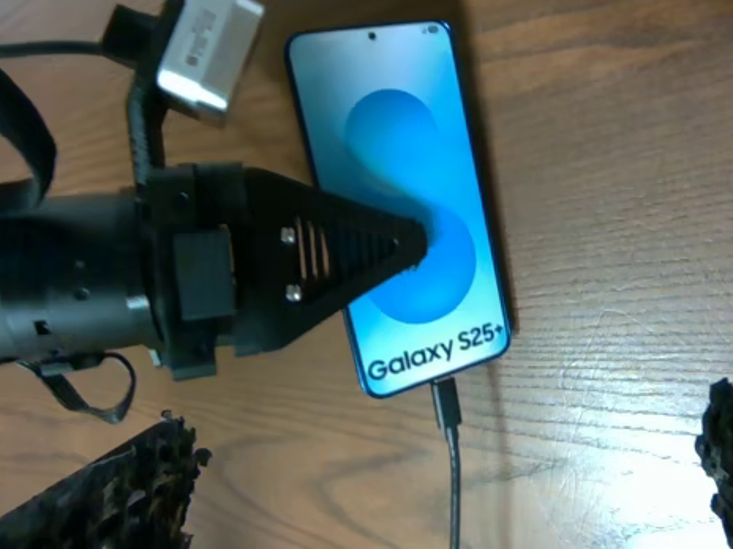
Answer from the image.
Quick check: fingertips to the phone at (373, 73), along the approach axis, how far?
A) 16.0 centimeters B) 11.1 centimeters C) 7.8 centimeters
A)
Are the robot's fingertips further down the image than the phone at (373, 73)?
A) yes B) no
A)
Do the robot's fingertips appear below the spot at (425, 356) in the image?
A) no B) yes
B)
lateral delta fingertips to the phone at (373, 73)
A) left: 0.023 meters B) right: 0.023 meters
A)
